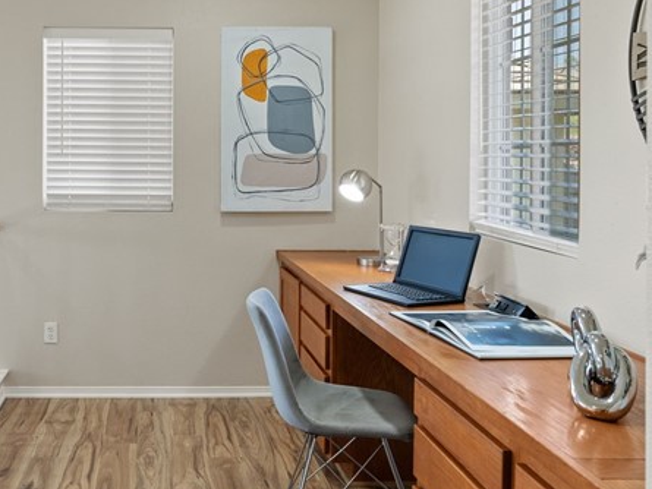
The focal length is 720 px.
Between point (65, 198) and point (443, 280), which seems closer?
point (443, 280)

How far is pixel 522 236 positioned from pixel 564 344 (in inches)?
25.2

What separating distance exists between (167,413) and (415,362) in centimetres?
205

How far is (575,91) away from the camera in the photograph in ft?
7.97

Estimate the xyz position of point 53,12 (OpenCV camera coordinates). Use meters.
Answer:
(-1.47, -1.27, 3.60)

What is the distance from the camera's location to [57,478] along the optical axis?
112 inches

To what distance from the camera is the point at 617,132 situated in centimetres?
220

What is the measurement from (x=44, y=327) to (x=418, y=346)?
95.6 inches

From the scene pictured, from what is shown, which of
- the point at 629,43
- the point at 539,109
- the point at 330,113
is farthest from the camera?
the point at 330,113

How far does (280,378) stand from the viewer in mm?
2238

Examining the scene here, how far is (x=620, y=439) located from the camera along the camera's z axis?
1.51 metres

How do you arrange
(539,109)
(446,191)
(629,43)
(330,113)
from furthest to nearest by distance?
(330,113) > (446,191) > (539,109) > (629,43)

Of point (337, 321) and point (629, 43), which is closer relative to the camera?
point (629, 43)

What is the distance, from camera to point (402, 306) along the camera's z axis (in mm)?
2686

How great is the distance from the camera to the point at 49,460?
3.01 meters

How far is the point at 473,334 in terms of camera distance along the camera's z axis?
7.24 feet

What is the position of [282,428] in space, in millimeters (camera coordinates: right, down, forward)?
(-245, 883, 3660)

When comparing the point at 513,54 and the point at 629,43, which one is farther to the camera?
the point at 513,54

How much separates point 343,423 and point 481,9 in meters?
1.72

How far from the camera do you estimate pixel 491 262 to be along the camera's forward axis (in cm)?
297

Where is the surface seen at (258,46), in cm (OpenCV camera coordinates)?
(-37, -109, 387)

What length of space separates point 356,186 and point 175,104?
1.10m

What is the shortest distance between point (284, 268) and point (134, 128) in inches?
44.1
